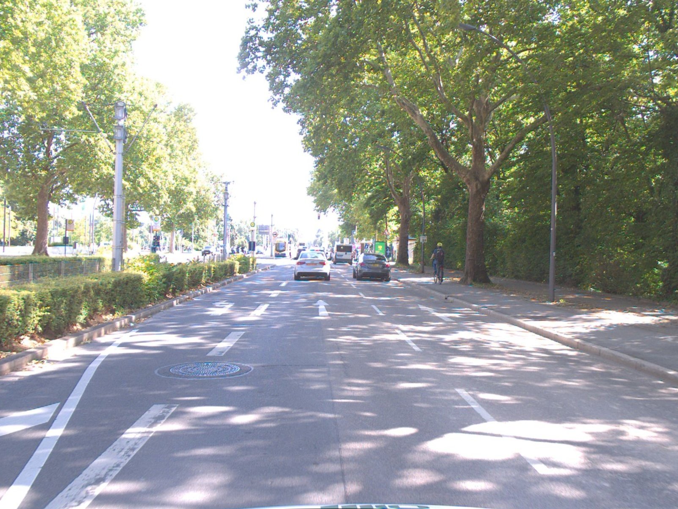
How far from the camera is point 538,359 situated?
10205 millimetres

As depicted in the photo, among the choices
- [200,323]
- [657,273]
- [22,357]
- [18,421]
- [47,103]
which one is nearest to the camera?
[18,421]

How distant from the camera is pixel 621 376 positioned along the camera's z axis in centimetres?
911

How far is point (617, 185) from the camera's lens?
2636cm

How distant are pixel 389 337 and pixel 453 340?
1.13 meters

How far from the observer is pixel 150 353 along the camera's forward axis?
992 centimetres

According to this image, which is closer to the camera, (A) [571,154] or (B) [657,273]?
(B) [657,273]

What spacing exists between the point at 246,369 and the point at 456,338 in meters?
5.08

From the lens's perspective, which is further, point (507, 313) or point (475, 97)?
point (475, 97)

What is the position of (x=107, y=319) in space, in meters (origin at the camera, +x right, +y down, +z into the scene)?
(-4.64, 1.24, 13.71)

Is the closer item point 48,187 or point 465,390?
point 465,390

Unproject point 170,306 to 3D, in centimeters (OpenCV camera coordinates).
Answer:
(-445, 130, 1802)

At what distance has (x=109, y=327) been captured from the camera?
12738 mm

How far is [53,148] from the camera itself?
6057cm

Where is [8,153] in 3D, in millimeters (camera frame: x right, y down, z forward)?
(-25957, -7580, 53692)

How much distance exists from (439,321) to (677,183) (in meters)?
10.0

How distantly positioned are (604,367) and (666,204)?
42.0ft

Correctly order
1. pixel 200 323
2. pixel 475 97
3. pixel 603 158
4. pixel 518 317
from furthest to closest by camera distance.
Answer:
pixel 475 97 > pixel 603 158 > pixel 518 317 > pixel 200 323

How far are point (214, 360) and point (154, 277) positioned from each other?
30.7ft

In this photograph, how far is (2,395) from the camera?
714 centimetres

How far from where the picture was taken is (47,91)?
41806 mm

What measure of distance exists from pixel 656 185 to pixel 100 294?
61.6ft

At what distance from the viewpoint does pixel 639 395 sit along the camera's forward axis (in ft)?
25.6
